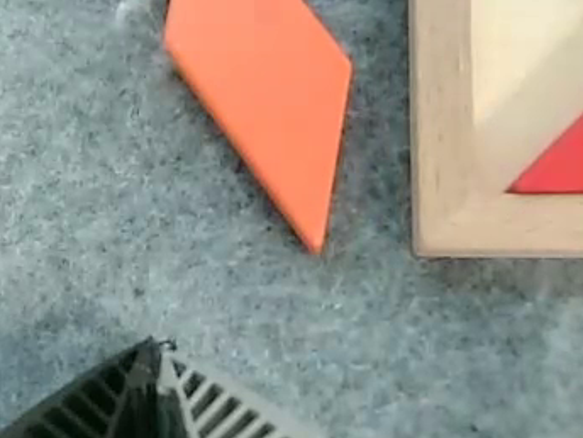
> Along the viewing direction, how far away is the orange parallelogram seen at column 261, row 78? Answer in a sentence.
The orange parallelogram seen at column 261, row 78 lies at roughly 13.7 cm from the camera.
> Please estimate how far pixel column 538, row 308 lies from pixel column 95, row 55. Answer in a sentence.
The distance separating pixel column 538, row 308 and pixel column 95, row 55 is roughly 9.4 cm.
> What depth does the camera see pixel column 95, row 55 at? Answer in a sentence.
Measured from the camera, pixel column 95, row 55 is 14.9 cm away.
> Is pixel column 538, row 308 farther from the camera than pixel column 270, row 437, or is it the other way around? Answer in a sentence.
Looking at pixel column 538, row 308 and pixel column 270, row 437, the one further back is pixel column 538, row 308.
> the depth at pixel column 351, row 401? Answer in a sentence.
The depth at pixel column 351, row 401 is 13.5 cm.
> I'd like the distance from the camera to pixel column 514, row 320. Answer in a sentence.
From the viewpoint of this photo, pixel column 514, row 320 is 13.6 cm away.
